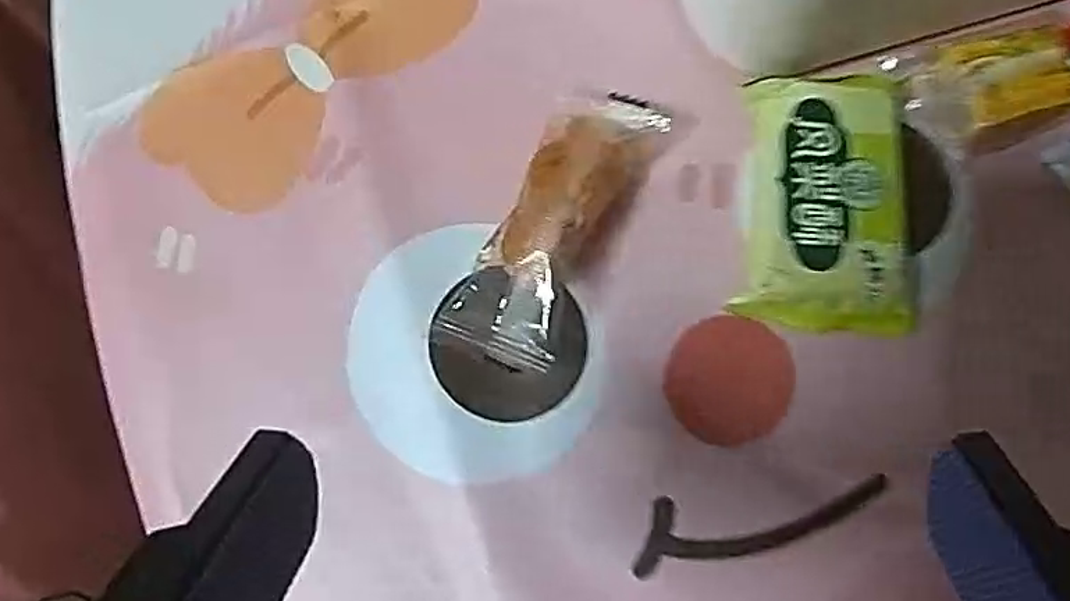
(1) At which pixel can you see a green packet, and how far away, in centimeters?
Solution: (824,207), 21 cm
